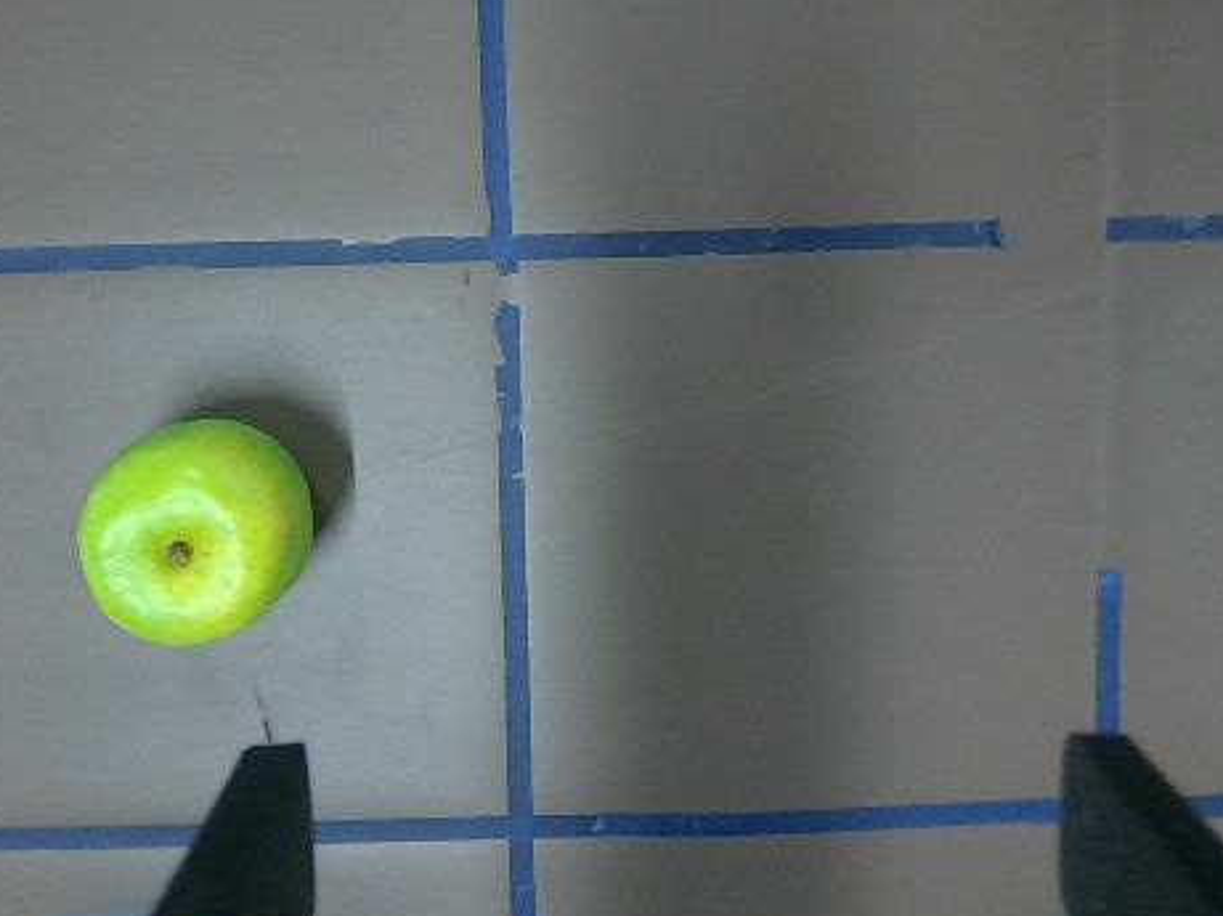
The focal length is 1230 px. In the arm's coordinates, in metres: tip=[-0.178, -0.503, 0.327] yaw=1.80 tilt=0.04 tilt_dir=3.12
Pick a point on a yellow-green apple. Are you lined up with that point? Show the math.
Yellow-green apple: at (197, 532)
Spot straight below the gripper: (612, 409)
Error right in the image ≈ -0.147 m
Error up in the image ≈ -0.031 m
Image right, in the arm's axes = (cos(yaw), sin(yaw)) = (cos(1.80), sin(1.80)) = (-0.227, 0.974)
Image up, in the arm's axes = (-sin(yaw), cos(yaw)) = (-0.974, -0.227)
Move = error right × image right + error up × image up = -0.147 × (-0.227, 0.974) + (-0.031) × (-0.974, -0.227) = (0.064, -0.136) m
Goal = tip + move = (-0.178, -0.503) + (0.064, -0.136) = (-0.114, -0.639) m
Length of the move = √(0.064² + (-0.136)²) = 0.150 m
Lined up (within 0.02 m)? 0.150 ≥ 0.02, so no
